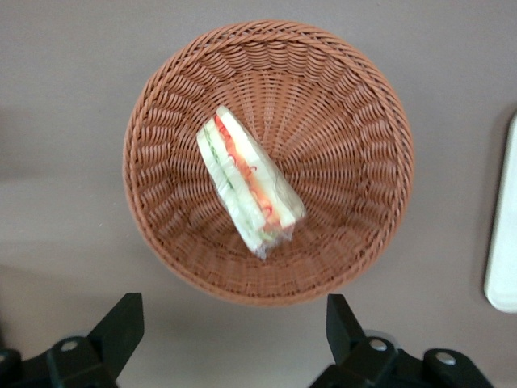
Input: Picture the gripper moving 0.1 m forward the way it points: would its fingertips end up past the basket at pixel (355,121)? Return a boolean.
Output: false
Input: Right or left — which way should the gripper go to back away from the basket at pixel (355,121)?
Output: left
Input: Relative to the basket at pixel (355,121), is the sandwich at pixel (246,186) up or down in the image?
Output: down
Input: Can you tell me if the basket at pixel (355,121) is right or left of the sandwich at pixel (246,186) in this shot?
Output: right
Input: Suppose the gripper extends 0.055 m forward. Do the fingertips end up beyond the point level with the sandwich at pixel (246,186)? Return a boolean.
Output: false
